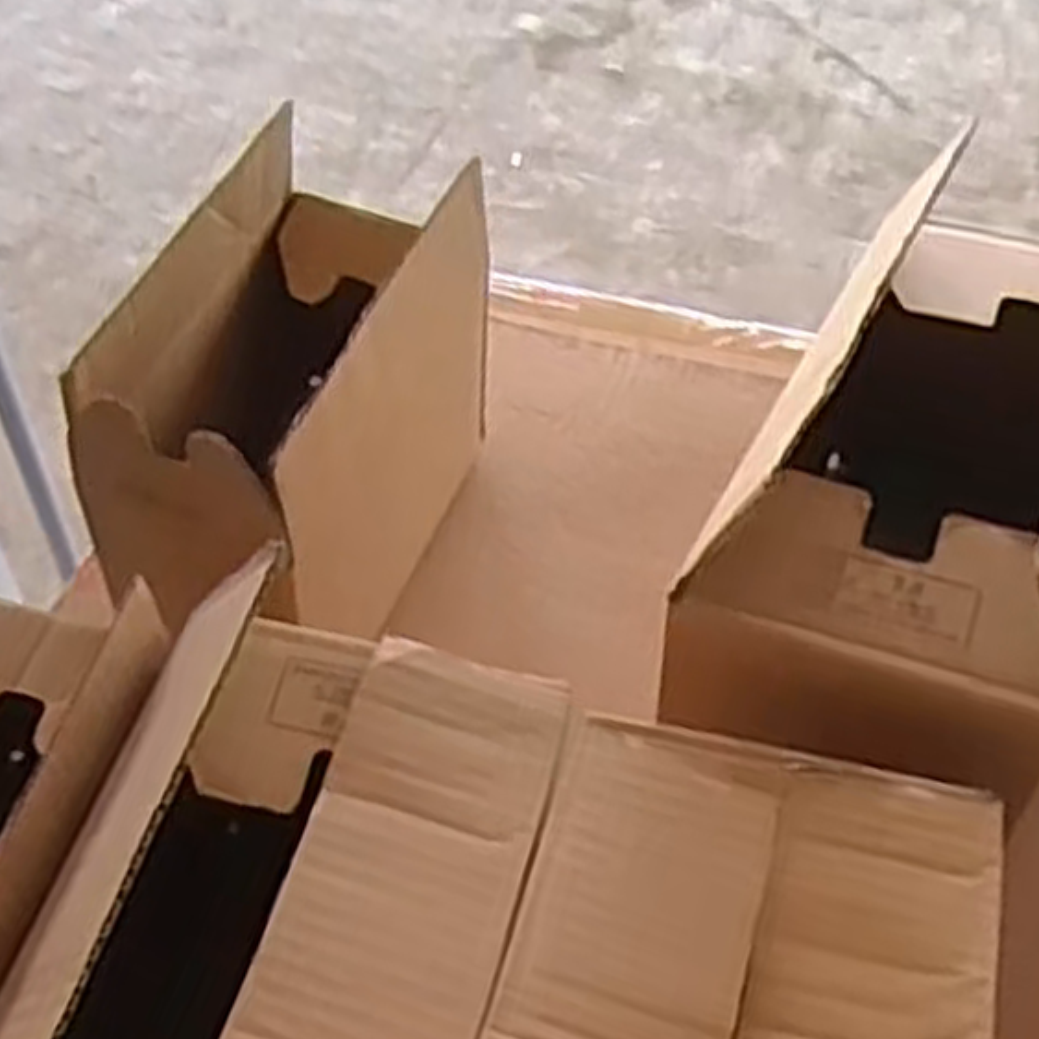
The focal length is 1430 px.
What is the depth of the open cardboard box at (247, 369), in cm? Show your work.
Opposite edges: (285, 102), (285, 622)
Real size ≈ 22.9 cm
Size in the image = 622 − 102 = 520 px
Depth = focal length × real size ÷ size in the image = 1430 × 22.9 ÷ 520 = 63.0 cm
